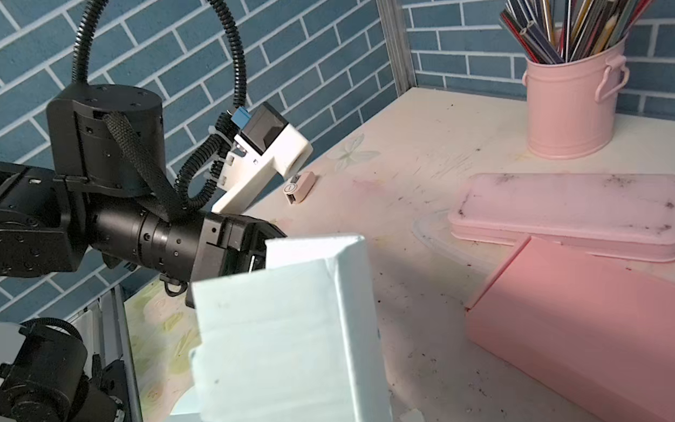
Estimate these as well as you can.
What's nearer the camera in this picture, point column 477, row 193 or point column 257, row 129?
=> Point column 257, row 129
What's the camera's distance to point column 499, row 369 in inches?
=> Approximately 13.0 inches
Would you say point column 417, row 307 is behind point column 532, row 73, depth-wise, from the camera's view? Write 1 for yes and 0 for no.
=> 0
